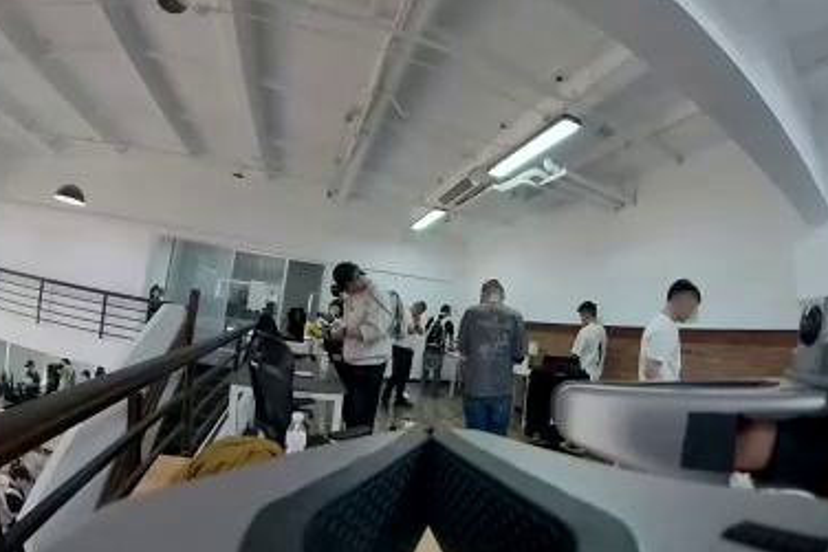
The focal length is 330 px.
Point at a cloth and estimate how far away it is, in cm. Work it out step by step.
Location: (494, 341)
Edge pixels: (493, 304), (493, 396)
Size in pixels = 396 - 304 = 92 px
True size ~ 68.0 cm
Distance = focal length * true size / size in pixels = 330 * 68.0 / 92 = 243.9 cm
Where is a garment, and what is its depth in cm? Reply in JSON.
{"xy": [591, 346], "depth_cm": 338.9}
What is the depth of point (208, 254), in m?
5.502
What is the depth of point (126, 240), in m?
4.694
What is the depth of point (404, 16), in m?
2.180
